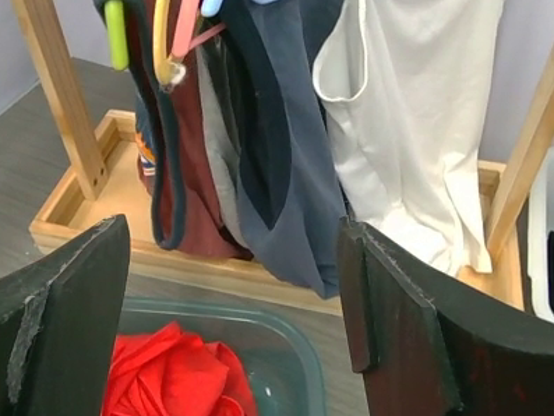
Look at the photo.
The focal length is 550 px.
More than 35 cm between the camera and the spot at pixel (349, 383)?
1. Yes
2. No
1. Yes
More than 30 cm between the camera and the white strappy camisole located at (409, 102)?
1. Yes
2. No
1. Yes
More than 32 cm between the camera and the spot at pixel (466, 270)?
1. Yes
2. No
1. Yes
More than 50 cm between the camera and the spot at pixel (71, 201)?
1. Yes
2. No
1. Yes
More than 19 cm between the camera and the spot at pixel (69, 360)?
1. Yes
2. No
2. No
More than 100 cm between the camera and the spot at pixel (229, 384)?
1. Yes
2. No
2. No
